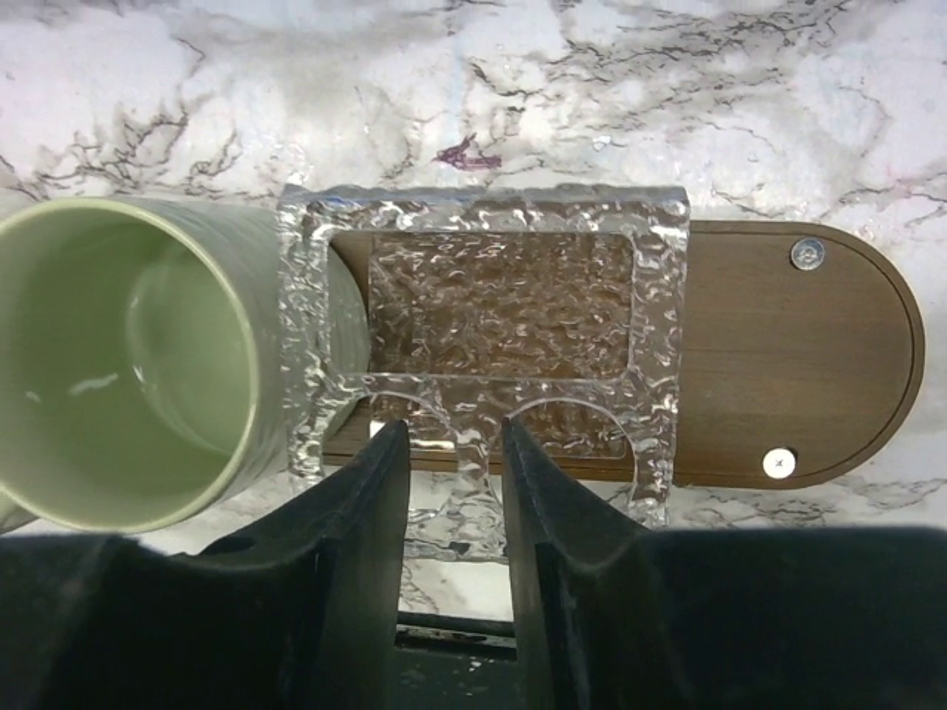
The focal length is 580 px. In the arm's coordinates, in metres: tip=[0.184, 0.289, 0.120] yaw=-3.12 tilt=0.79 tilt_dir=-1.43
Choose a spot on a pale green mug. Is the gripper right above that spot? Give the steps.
Pale green mug: at (142, 380)
Spot straight below the gripper: (455, 435)
Gap right in the picture ≈ -0.139 m
Gap up in the picture ≈ 0.006 m
Picture right, in the arm's axes = (cos(yaw), sin(yaw)) = (cos(-3.12), sin(-3.12)) = (-1.000, -0.022)
Picture up, in the arm's axes = (-sin(yaw), cos(yaw)) = (0.022, -1.000)
Move = gap right × picture right + gap up × picture up = -0.139 × (-1.000, -0.022) + 0.006 × (0.022, -1.000) = (0.139, -0.003) m
Target = tip + move = (0.184, 0.289) + (0.139, -0.003) = (0.323, 0.286) m
Distance to move = √(0.139² + (-0.003)²) = 0.139 m
Lined up (within 0.02 m)? 0.139 ≥ 0.02, so no
